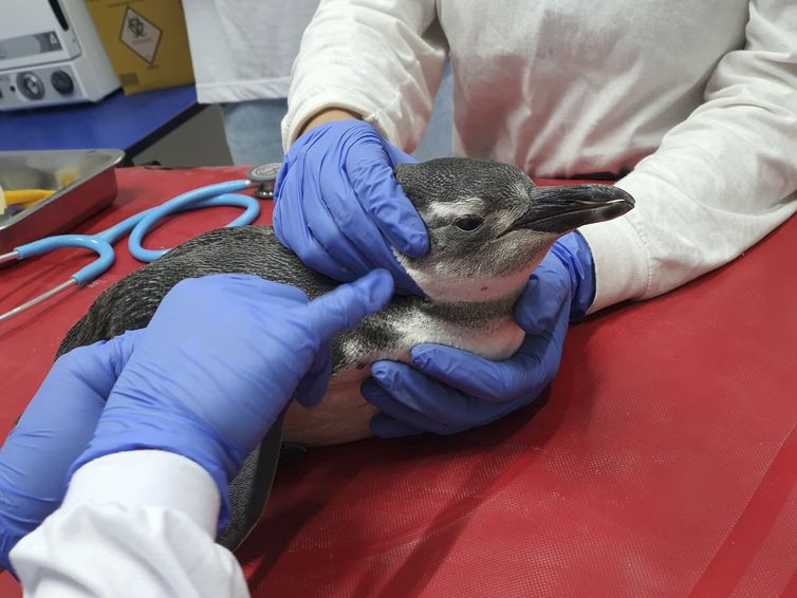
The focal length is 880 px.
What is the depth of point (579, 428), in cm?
50.0
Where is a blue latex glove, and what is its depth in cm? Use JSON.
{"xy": [226, 369], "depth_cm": 38.7}
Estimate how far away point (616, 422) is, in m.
0.499
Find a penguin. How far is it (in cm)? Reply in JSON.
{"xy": [450, 284], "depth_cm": 46.3}
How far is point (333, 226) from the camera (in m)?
0.476
